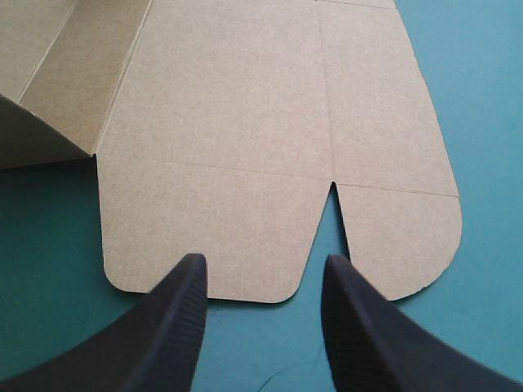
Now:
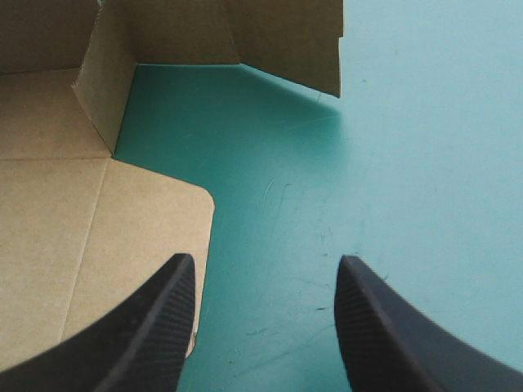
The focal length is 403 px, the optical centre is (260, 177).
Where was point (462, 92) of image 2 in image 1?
[364, 102]
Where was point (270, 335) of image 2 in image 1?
hidden
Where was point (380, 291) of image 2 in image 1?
on the gripper
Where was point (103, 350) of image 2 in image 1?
on the gripper
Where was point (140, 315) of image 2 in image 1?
on the gripper
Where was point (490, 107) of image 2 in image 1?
[384, 114]
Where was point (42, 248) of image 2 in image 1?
out of view
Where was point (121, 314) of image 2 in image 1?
on the gripper
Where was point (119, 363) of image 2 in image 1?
on the gripper
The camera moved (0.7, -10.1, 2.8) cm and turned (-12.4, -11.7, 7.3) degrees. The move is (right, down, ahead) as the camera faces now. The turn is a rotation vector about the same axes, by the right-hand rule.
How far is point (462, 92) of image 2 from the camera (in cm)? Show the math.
Same point in image 1: (364, 102)
Lens distortion: small
Corrected for the turn = (364, 102) rotated by (12.4, 11.7, -7.3) degrees = (451, -25)
Disparity in y = -25 - 92 = -117 px
Pixels from centre = -25 - 177 = -202 px
Depth = (focal length * move down - pixels from centre * move ahead) / disparity = (403 * (-10.1) - (-202) * 2.8) / (-117) = (-4070.3 - (-565.6)) / (-117) = -3504.7 / (-117) = 30.0 cm
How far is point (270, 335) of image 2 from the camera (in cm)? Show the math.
Same point in image 1: hidden, so can't triangulate
Estimated depth ≈ 24.9 cm
